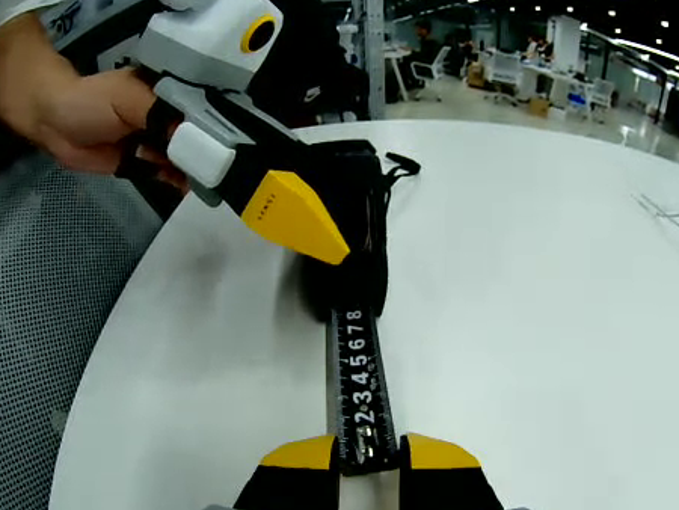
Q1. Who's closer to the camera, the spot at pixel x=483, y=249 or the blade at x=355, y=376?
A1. the blade at x=355, y=376

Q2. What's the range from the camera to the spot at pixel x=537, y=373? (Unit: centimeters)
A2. about 14.6 centimeters

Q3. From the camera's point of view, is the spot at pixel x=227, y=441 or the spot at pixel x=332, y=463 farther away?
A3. the spot at pixel x=227, y=441

